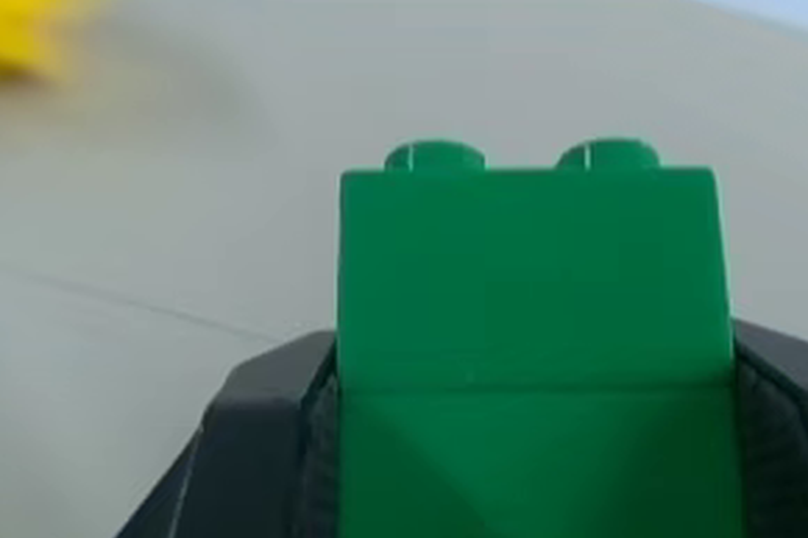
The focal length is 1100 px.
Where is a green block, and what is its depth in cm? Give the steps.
Location: (539, 405)
Edge pixels: (341, 397), (728, 397)
Size in pixels = 728 - 341 = 387 px
Actual size ~ 3.1 cm
Distance from the camera = focal length * actual size / size in pixels = 1100 * 3.1 / 387 = 8.8 cm
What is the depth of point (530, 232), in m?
0.091
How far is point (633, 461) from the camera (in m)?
0.087
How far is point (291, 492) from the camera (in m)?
0.069
